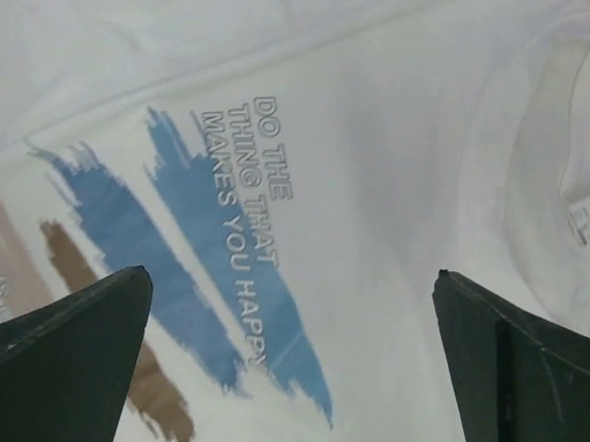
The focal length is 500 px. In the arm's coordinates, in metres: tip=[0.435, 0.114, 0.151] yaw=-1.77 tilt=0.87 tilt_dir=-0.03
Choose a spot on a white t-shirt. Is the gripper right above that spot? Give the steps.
White t-shirt: at (230, 119)
Spot straight below the gripper: (353, 247)
Offset right in the picture ~ -0.073 m
Offset up in the picture ~ 0.076 m
Picture right, in the arm's axes = (cos(yaw), sin(yaw)) = (cos(-1.77), sin(-1.77)) = (-0.198, -0.980)
Picture up, in the arm's axes = (-sin(yaw), cos(yaw)) = (0.980, -0.198)
Move = offset right * picture right + offset up * picture up = -0.073 * (-0.198, -0.980) + 0.076 * (0.980, -0.198) = (0.089, 0.056) m
New position = tip + move = (0.435, 0.114) + (0.089, 0.056) = (0.524, 0.170) m
Length of the move = sqrt(0.089**2 + 0.056**2) = 0.105 m
Lined up (within 0.02 m)? 0.105 >= 0.02, so no
